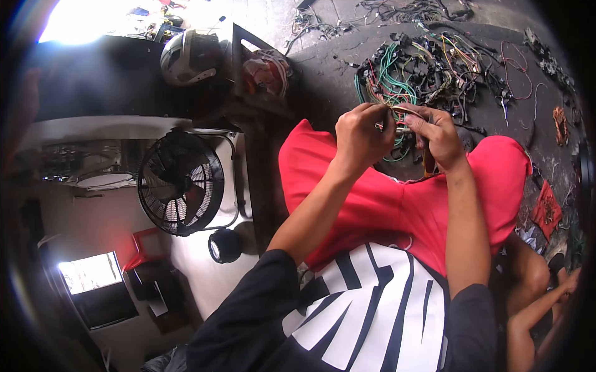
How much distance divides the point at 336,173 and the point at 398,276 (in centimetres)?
20.9

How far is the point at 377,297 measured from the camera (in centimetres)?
24.6

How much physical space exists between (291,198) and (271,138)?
65.0 centimetres

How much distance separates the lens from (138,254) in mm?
1692

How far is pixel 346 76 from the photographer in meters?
0.831

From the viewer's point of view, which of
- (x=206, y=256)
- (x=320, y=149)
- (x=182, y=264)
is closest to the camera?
(x=320, y=149)

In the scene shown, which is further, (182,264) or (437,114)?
(182,264)

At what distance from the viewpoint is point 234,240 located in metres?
1.051

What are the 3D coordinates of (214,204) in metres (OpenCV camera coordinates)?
(-0.520, 0.114, 1.121)

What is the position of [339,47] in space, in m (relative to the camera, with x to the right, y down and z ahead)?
(0.220, -0.742, 0.822)

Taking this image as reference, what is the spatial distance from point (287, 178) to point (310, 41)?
154.0 centimetres

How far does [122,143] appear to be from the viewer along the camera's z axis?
0.855 metres

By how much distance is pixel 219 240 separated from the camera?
104.5 centimetres

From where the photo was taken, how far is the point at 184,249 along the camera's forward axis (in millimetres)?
1800

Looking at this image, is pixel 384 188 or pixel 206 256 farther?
pixel 206 256

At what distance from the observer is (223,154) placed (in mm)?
1178

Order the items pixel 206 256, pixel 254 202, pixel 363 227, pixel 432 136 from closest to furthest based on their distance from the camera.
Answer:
pixel 432 136
pixel 363 227
pixel 254 202
pixel 206 256

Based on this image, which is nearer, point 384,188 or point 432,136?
point 432,136

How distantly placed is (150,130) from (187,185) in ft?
1.330

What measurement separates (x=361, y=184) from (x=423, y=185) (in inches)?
5.34

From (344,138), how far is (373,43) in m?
0.868

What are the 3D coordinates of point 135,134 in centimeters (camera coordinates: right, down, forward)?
(-93.1, -29.5, 78.6)

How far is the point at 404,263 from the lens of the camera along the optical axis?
0.912 feet
